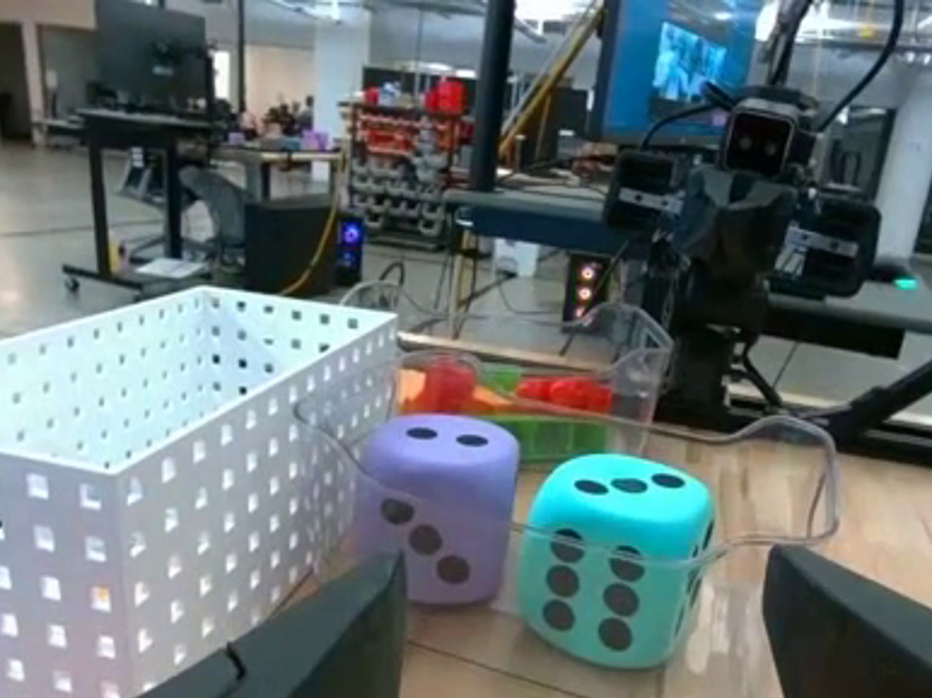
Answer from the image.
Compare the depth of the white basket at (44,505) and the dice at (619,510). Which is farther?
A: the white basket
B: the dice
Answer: B
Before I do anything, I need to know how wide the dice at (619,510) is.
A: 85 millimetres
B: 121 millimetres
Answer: A
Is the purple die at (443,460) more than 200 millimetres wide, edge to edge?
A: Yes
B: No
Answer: B
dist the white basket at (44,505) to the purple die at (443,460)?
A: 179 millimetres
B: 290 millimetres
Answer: A
